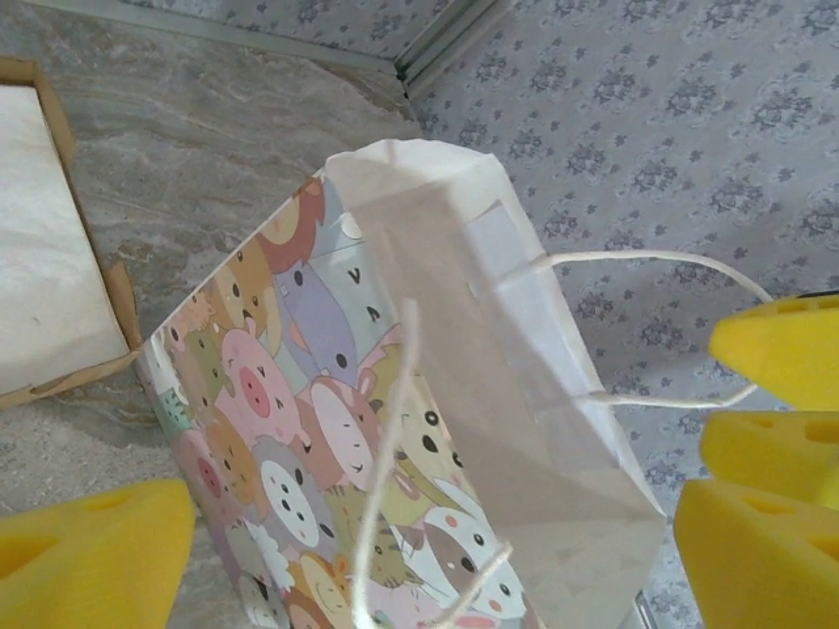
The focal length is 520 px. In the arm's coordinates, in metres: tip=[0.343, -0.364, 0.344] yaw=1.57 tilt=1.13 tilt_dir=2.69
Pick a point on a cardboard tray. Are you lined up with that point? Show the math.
Cardboard tray: at (62, 138)
Spot straight below the gripper: (69, 566)
Error right in the image ≈ -0.088 m
Error up in the image ≈ 0.255 m
Image right, in the arm's axes = (cos(yaw), sin(yaw)) = (cos(1.57), sin(1.57)) = (0.001, 1.000)
Image up, in the arm's axes = (-sin(yaw), cos(yaw)) = (-1.000, 0.001)
Move = error right * image right + error up * image up = -0.088 * (0.001, 1.000) + 0.255 * (-1.000, 0.001) = (-0.255, -0.088) m
New position = tip + move = (0.343, -0.364) + (-0.255, -0.088) = (0.088, -0.452) m
Distance to move = sqrt((-0.255)^2 + (-0.088)^2) = 0.270 m
Lined up (within 0.02 m)? 0.270 >= 0.02, so no
